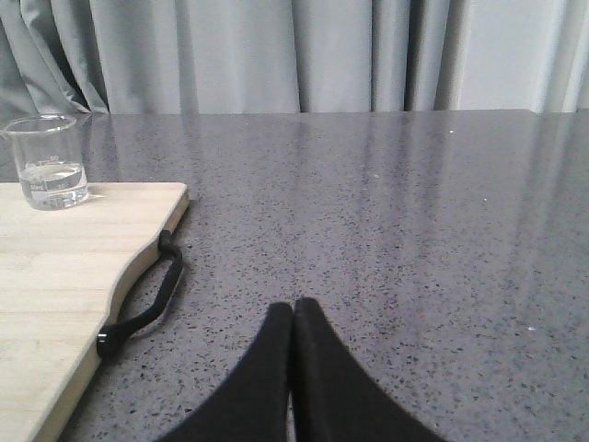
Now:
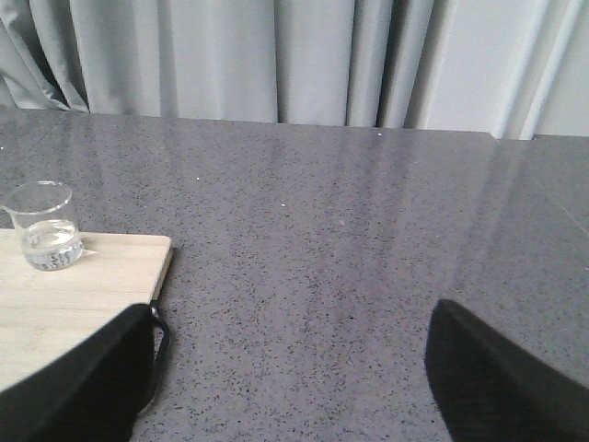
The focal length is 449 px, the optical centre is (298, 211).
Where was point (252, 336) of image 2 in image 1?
[280, 264]
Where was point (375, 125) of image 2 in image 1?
[403, 109]
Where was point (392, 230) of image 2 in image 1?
[434, 180]
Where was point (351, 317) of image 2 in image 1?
[396, 246]
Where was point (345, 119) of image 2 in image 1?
[371, 106]
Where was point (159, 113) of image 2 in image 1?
[179, 110]
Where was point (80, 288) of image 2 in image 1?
[83, 222]
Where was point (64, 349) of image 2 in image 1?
[58, 268]
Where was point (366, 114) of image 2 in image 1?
[393, 99]
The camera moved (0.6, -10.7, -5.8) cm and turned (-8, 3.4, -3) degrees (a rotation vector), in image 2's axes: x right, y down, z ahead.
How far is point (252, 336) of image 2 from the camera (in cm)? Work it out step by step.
In image 1: (280, 264)
Lens distortion: small
Without the rotation = (280, 264) rotated by (8, -3.4, 3) degrees = (252, 199)
Disparity in y = 199 − 336 = -137 px
Pixels from centre = 199 − 211 = -12 px
Depth = (focal length × move down − pixels from centre × move ahead) ÷ disparity = (449 × (-10.7) − (-12) × (-5.8)) ÷ (-137) = (-4804.3 − 69.6) ÷ (-137) = -4873.9 ÷ (-137) = 35.6 cm
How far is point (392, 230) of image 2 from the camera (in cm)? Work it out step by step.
In image 1: (434, 180)
Lens distortion: small
Without the rotation = (434, 180) rotated by (8, -3.4, 3) degrees = (411, 124)
Disparity in y = 124 − 230 = -106 px
Pixels from centre = 124 − 211 = -87 px
Depth = (focal length × move down − pixels from centre × move ahead) ÷ disparity = (449 × (-10.7) − (-87) × (-5.8)) ÷ (-106) = (-4804.3 − 504.6) ÷ (-106) = -5308.9 ÷ (-106) = 50.1 cm
